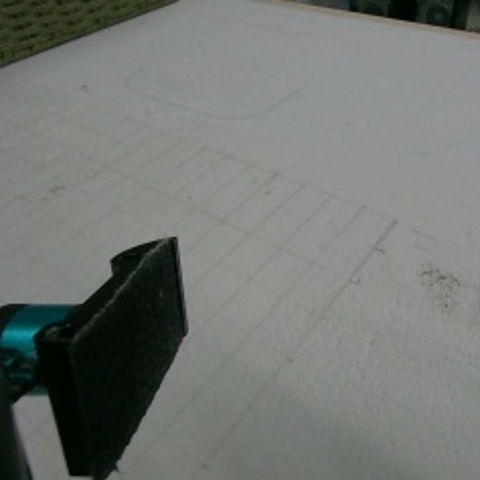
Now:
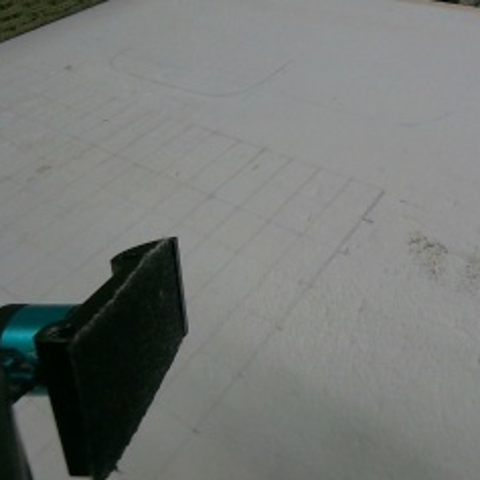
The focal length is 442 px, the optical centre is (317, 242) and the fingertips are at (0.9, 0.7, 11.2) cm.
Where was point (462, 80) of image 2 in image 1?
[474, 108]
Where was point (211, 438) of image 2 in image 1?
[220, 473]
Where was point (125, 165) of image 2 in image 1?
[138, 187]
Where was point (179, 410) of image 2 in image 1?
[189, 444]
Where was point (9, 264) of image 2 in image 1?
[20, 285]
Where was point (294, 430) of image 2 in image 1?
[305, 468]
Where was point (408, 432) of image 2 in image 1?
[420, 473]
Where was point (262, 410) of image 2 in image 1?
[272, 445]
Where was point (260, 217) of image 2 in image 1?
[271, 244]
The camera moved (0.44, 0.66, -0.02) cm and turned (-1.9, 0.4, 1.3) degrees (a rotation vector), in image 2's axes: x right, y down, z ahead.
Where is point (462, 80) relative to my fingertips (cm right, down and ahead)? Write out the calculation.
Match in image 1: (474, 108)
Lens distortion: small
Without the rotation = (474, 108) rotated by (1.9, -0.4, -1.3) degrees = (469, 89)
Shift in y = 89 - 80 = 9 px, too small to triangulate
Depth ≈ 30.7 cm
Right of the camera ≈ 10.2 cm
Down from the camera ≈ -11.4 cm
From the fingertips = (right, down, depth) - fingertips = (10.2, -11.4, 30.7) - (0.9, 0.7, 11.2) = (9.3, -12.1, 19.5) cm
Between the fingers? no
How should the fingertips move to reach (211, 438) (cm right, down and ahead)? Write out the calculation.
Match in image 1: (220, 473)
Lens distortion: small
Without the rotation = (220, 473) rotated by (1.9, -0.4, -1.3) degrees = (223, 457)
Shift in y = 457 - 438 = 19 px
Pixels from centre = 457 - 242 = 215 px
Depth = (focal length * move down - pixels from centre * move ahead) / shift = (442 * 0.66 - 215 * (-0.02)) / 19 = (291.72 - (-4.3)) / 19 = 296.02 / 19 = 15.6 cm
Right of the camera = (x - centre x) * depth / focal length = (211 - 317) * 15.6 / 442 = -3.7 cm
Down from the camera = (y - centre y) * depth / focal length = (438 - 242) * 15.6 / 442 = 6.9 cm
From the fingertips = (right, down, depth) - fingertips = (-3.7, 6.9, 15.6) - (0.9, 0.7, 11.2) = (-4.6, 6.2, 4.4) cm
Between the fingers? no
